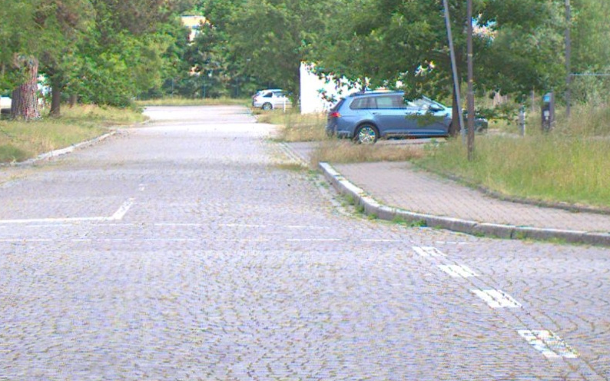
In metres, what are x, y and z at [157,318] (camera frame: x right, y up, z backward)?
(-0.93, -0.80, -16.55)

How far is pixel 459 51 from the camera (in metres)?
53.2

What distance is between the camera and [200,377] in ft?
43.7

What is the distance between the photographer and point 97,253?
76.0ft

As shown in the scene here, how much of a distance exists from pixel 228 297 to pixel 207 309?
1.13 meters

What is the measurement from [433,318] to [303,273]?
436cm

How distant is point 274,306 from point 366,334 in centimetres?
208

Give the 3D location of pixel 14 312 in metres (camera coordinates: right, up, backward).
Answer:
(-1.89, -0.79, -17.10)

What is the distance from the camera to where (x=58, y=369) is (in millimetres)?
13780

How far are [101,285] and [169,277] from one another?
977 millimetres

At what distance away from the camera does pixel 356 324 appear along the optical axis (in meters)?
16.3

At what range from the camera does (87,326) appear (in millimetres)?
15959

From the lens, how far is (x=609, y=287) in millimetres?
19173

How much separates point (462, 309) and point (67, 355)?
361 centimetres

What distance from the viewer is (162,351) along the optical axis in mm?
14527

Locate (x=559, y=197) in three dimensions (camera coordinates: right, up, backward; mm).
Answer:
(3052, -82, -31657)

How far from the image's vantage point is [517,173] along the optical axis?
36.0 meters

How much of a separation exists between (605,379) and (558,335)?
2.07m
